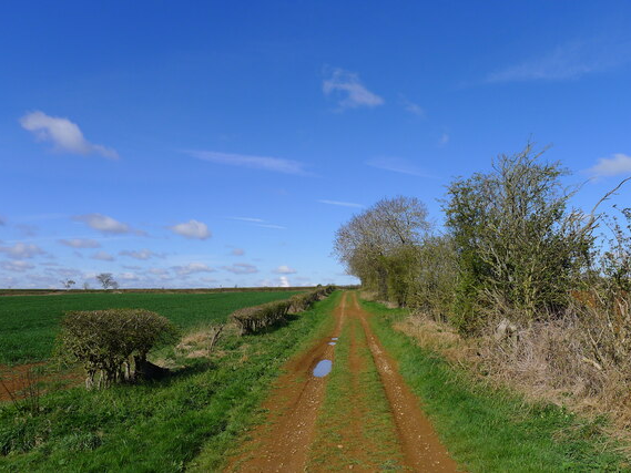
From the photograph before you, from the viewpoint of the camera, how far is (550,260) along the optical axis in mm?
11826

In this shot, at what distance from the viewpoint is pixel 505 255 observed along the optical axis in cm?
1292

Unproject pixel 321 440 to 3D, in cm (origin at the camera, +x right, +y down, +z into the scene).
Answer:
(11, 389, 740)

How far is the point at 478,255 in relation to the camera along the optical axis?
13.9m

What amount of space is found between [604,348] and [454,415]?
11.0 feet

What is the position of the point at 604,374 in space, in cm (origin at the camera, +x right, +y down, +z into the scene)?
(553, 265, 745)

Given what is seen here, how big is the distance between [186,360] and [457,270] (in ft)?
39.1

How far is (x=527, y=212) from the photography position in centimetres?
1275

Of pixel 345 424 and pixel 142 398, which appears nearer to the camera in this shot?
pixel 345 424

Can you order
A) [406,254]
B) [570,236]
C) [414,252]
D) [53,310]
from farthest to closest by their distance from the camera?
[53,310], [406,254], [414,252], [570,236]

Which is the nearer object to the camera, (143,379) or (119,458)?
(119,458)

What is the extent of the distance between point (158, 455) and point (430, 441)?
4920mm

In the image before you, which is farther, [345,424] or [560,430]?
[345,424]

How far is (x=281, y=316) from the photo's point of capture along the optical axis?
30361mm

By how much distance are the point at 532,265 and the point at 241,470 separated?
9.82 m

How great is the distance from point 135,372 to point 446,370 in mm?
9403

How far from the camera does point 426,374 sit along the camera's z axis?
11714mm

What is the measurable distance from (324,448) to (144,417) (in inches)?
177

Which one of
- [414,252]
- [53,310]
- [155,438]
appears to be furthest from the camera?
[53,310]

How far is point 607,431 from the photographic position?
6.50 metres

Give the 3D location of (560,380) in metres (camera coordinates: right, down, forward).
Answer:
(5.46, 3.22, 8.67)

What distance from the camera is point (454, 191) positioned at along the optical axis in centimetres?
1535

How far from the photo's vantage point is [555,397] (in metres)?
8.30
